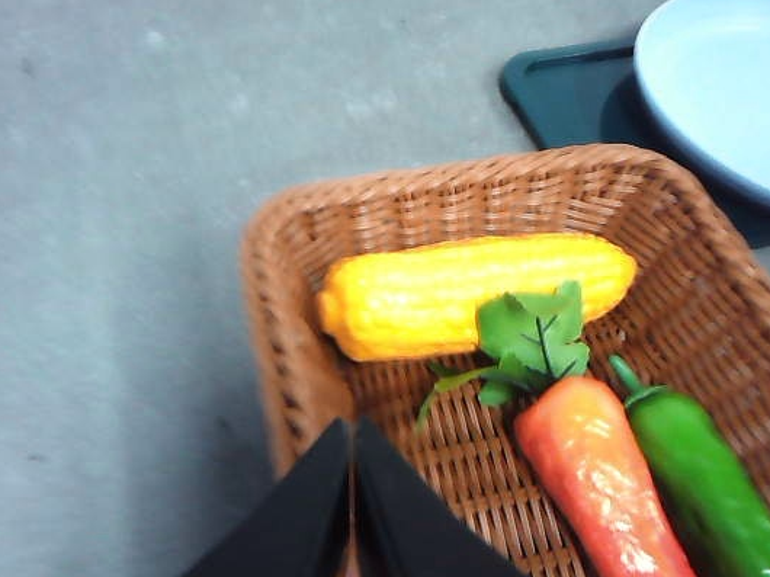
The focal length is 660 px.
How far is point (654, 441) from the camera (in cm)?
24.2
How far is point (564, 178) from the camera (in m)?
0.29
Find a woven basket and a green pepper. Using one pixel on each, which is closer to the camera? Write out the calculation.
Woven basket: at (705, 323), depth ~ 27.1 cm
Green pepper: at (740, 553), depth ~ 22.2 cm
Comparison: 22.2 < 27.1
Closer to the camera: green pepper
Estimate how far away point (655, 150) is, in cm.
38.7
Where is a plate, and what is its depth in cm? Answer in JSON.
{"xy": [721, 51], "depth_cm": 44.1}
